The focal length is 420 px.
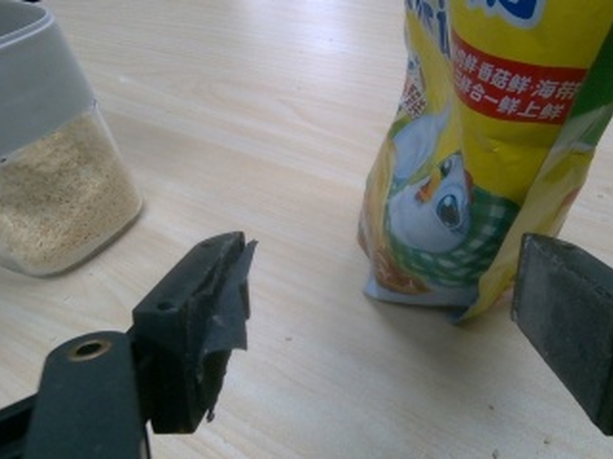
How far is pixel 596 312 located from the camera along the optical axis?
0.222 ft

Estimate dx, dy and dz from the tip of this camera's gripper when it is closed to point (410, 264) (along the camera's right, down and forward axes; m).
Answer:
(0.018, 0.006, 0.030)

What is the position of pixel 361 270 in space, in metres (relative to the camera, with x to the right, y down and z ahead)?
(0.027, 0.020, 0.199)

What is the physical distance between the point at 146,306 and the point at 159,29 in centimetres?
47.6

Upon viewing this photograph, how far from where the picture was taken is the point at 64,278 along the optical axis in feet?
0.715

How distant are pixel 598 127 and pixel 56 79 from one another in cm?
19.0

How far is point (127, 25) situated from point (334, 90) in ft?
0.946

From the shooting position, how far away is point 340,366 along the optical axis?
0.167 m

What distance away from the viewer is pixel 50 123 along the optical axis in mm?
178

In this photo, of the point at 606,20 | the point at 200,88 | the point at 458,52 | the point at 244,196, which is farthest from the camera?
the point at 200,88

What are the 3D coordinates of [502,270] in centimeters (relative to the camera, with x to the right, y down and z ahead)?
(6.2, 1.3, 12.6)

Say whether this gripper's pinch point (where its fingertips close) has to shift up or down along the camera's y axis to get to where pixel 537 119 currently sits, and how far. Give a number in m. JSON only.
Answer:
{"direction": "up", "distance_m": 0.029}

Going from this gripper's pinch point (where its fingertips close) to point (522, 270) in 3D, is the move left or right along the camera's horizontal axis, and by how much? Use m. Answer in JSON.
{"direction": "right", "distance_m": 0.031}

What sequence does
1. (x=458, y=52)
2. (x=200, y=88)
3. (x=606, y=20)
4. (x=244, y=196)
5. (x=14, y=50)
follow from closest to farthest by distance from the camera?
1. (x=606, y=20)
2. (x=458, y=52)
3. (x=14, y=50)
4. (x=244, y=196)
5. (x=200, y=88)

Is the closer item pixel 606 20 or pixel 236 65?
pixel 606 20

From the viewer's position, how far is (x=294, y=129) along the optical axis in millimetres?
297

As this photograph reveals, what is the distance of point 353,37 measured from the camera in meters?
0.406

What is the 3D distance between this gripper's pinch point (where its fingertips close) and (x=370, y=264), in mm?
73

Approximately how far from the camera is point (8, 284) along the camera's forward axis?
8.66 inches

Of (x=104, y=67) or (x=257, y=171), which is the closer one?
(x=257, y=171)

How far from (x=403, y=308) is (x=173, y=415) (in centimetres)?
12.9

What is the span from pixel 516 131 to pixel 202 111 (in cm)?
28.1

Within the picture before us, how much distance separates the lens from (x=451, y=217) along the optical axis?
110 mm

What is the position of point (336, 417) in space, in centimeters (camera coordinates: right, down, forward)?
(1.1, 7.0, 15.3)

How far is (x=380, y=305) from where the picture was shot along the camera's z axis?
18.4cm

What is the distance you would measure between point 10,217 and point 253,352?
11.9cm

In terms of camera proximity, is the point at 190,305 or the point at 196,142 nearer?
the point at 190,305
